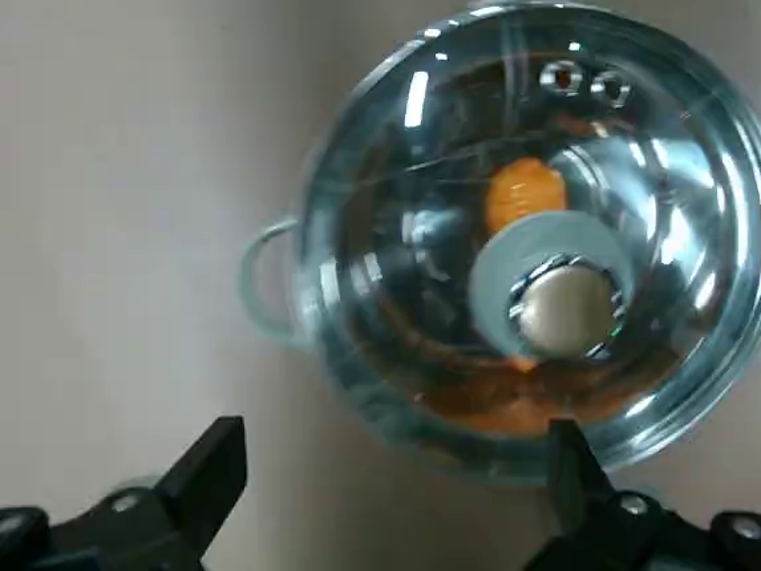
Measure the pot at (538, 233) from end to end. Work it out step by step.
Real span ≈ 24.7 cm
Opposite edges: (375, 426), (703, 57)
Span in the image = √((703 − 375)² + (426 − 57)²) = 494 px
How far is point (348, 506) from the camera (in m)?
0.44
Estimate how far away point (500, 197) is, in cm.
29.8
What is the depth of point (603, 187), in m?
0.31
